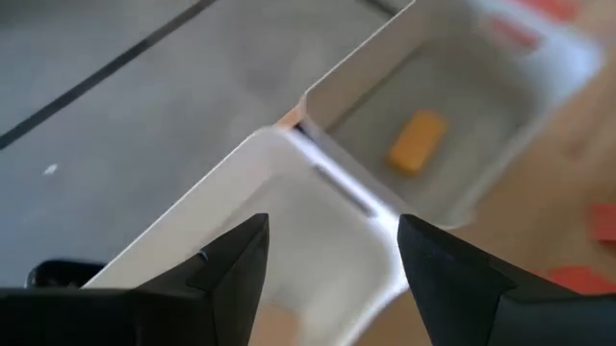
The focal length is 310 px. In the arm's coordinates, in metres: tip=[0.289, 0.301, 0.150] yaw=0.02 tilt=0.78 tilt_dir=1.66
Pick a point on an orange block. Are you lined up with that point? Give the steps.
Orange block: at (417, 141)
Where the gripper would land if lowered vertically: (337, 280)
Gap right in the picture ≈ 0.075 m
Gap up in the picture ≈ 0.117 m
Picture right, in the arm's axes = (cos(yaw), sin(yaw)) = (cos(0.02), sin(0.02)) = (1.000, 0.020)
Picture up, in the arm's axes = (-sin(yaw), cos(yaw)) = (-0.020, 1.000)
Move = gap right × picture right + gap up × picture up = 0.075 × (1.000, 0.020) + 0.117 × (-0.020, 1.000) = (0.073, 0.119) m
New position = tip + move = (0.289, 0.301) + (0.073, 0.119) = (0.362, 0.420) m
Length of the move = √(0.073² + 0.119²) = 0.140 m
Lined up (within 0.02 m)? 0.140 ≥ 0.02, so no
